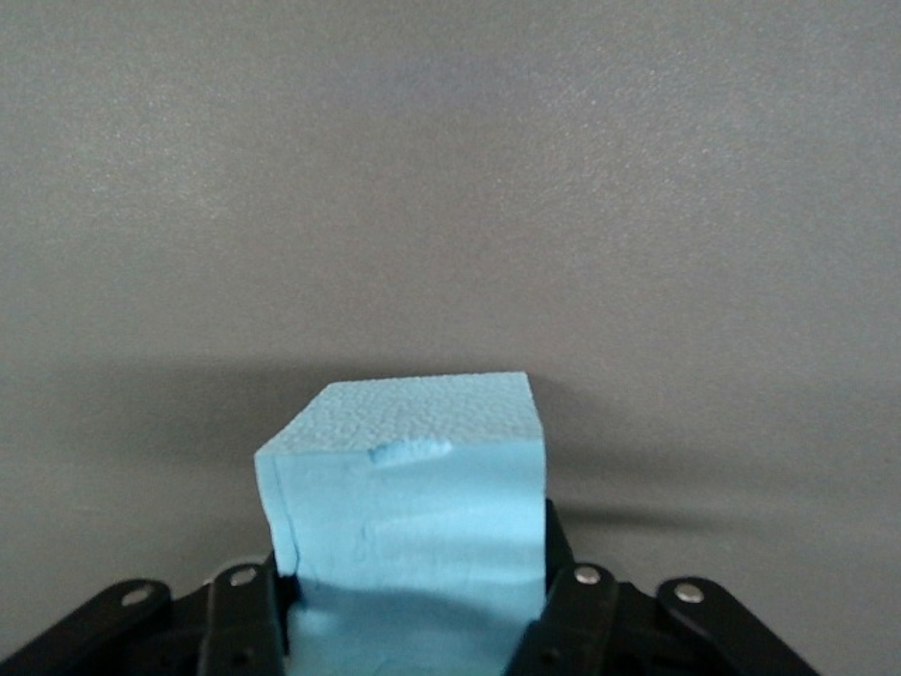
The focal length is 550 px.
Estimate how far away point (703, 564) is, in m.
0.17
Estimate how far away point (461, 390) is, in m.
0.15
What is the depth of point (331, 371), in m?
0.17
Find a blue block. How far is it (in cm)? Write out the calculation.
Position in the image: (401, 489)
Edges: (271, 524), (544, 524)
Size in the image = 544 − 271 = 273 px
Physical size ≈ 5.6 cm
Distance = focal length × physical size ÷ size in the image = 550 × 5.6 ÷ 273 = 11.3 cm
